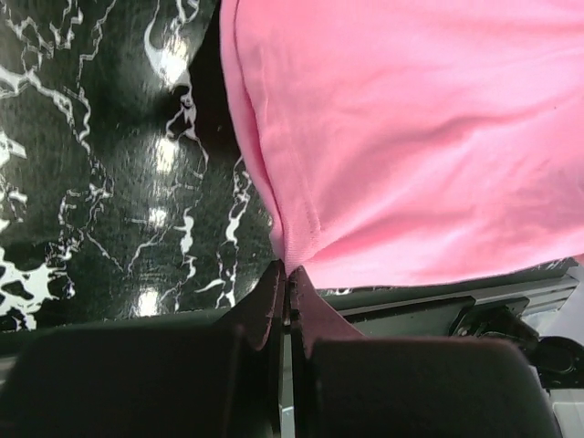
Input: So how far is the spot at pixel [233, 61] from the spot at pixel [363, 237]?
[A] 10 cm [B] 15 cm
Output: [B] 15 cm
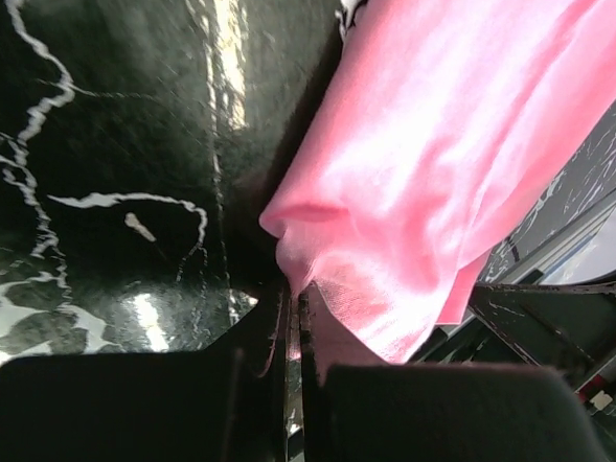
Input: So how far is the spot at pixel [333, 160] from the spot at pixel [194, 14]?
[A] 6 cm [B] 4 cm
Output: [A] 6 cm
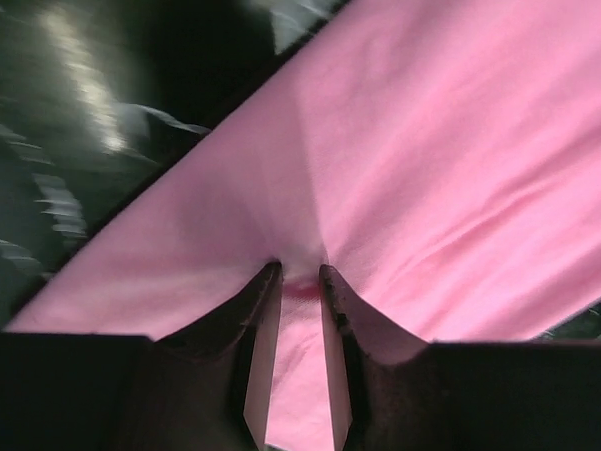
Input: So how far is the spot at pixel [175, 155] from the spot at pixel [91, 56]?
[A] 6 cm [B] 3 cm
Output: [B] 3 cm
